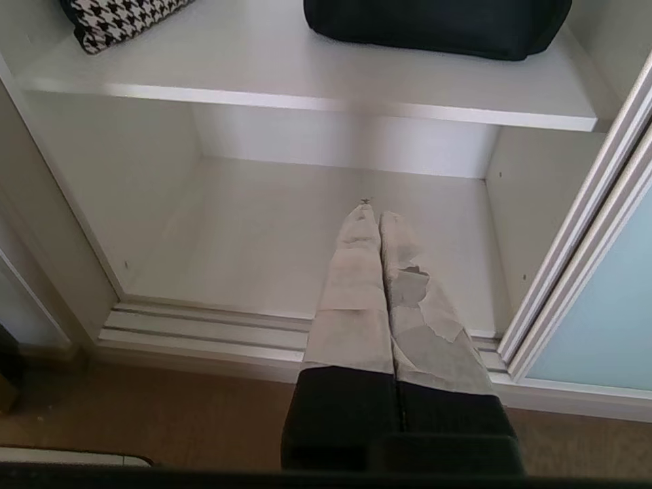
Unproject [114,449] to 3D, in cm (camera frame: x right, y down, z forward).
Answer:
(-35.7, 34.6, 73.9)

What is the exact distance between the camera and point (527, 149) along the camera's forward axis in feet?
2.515

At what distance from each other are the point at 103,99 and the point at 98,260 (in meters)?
0.283

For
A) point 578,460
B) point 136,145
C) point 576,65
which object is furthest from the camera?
point 136,145

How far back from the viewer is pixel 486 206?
1.045 metres

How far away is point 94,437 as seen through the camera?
760 millimetres

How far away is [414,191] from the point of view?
42.95 inches

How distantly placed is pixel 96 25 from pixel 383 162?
72.6 cm

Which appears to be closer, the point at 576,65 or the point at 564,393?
the point at 576,65

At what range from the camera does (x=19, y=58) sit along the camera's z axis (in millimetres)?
571

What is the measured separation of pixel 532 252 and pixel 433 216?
34.7cm

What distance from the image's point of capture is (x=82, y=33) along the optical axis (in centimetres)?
58.4

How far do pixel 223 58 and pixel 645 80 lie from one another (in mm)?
479

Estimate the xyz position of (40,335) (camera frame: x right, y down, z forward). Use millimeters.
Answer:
(-502, 160, 775)

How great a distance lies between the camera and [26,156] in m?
0.626

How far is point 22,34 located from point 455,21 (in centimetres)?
55.7

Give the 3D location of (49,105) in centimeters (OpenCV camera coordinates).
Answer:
(-39.9, -20.0, 63.8)

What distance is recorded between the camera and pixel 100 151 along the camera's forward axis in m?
0.762

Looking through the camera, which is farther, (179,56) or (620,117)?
(179,56)

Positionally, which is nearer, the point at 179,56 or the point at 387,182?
the point at 179,56

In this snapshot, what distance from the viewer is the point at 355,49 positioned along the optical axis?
0.600 meters

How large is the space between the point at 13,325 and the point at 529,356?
872 millimetres

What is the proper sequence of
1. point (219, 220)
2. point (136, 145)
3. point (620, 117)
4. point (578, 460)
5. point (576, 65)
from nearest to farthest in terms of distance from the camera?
point (620, 117) → point (576, 65) → point (578, 460) → point (136, 145) → point (219, 220)
